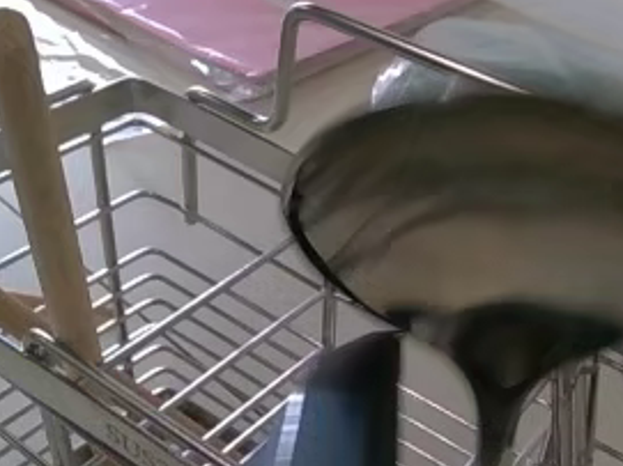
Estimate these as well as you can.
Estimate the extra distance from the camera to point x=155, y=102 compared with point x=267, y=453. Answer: 16.9 cm.
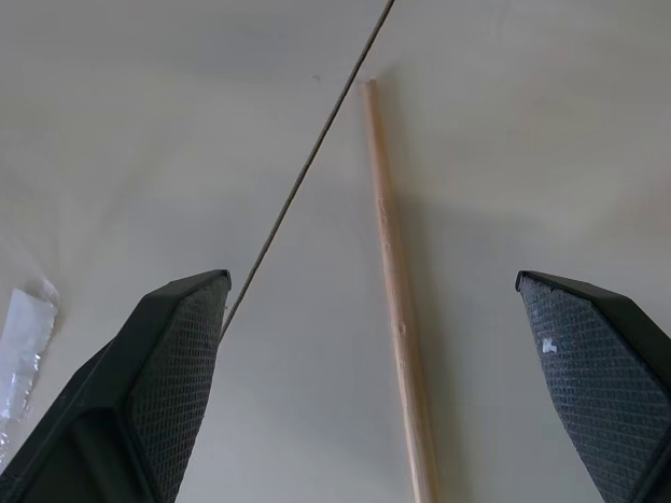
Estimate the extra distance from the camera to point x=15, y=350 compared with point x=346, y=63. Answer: 3.3 cm.
